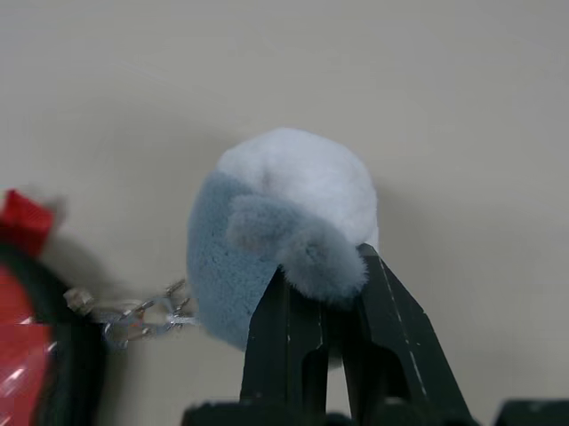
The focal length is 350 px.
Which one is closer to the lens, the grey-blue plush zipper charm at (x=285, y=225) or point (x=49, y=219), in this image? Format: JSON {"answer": "grey-blue plush zipper charm at (x=285, y=225)"}
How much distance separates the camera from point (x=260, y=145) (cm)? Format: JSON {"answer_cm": 10.5}
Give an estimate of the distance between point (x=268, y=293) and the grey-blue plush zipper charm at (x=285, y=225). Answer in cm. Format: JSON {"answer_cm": 1.5}
